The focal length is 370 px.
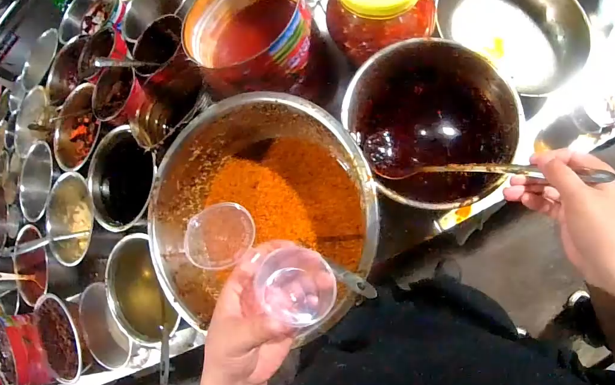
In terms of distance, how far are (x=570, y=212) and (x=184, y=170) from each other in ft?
1.492

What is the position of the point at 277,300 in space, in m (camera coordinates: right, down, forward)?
(-0.028, 0.091, 0.305)

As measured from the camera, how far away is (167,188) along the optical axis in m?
0.474

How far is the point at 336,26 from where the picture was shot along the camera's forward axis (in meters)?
0.419

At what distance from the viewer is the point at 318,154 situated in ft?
1.597

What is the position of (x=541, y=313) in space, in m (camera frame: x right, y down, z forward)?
(0.864, 0.462, 1.129)

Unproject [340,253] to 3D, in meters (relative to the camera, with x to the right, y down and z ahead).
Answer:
(0.043, 0.080, 0.484)

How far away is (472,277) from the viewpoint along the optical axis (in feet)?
3.912

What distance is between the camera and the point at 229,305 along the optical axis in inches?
11.18

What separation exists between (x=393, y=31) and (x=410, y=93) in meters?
0.088

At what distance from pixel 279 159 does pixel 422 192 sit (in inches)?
7.79

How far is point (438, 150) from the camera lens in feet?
1.401

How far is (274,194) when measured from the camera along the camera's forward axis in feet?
1.670

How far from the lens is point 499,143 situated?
0.400 m

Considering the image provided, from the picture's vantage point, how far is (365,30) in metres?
0.396

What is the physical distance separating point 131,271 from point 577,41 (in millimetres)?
783

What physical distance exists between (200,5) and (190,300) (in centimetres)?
37.9
